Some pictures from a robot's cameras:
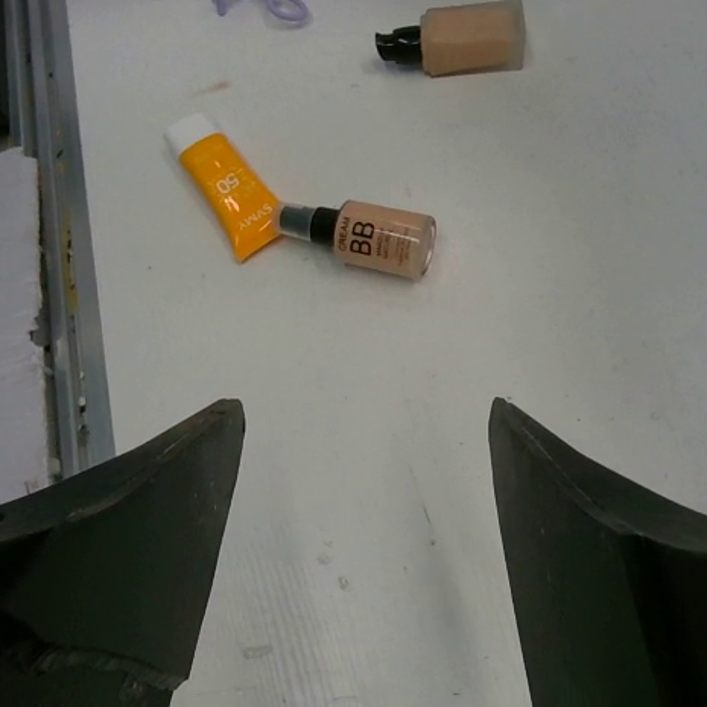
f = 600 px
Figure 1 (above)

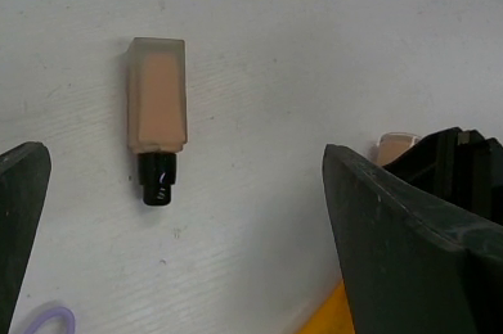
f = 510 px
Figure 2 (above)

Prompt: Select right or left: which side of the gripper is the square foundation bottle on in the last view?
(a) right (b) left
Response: b

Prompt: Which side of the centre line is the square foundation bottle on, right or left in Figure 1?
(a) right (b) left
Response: a

